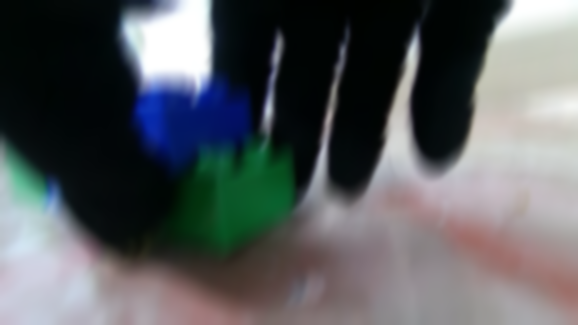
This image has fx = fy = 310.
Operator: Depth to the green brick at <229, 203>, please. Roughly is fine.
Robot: 0.08 m
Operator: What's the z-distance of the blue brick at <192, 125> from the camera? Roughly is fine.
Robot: 0.08 m
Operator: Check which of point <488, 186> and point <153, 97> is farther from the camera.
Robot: point <488, 186>
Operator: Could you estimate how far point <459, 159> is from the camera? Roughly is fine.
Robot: 0.14 m
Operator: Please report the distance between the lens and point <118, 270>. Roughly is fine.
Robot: 0.08 m
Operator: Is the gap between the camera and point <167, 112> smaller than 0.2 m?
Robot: yes
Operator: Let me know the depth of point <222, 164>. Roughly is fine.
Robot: 0.08 m
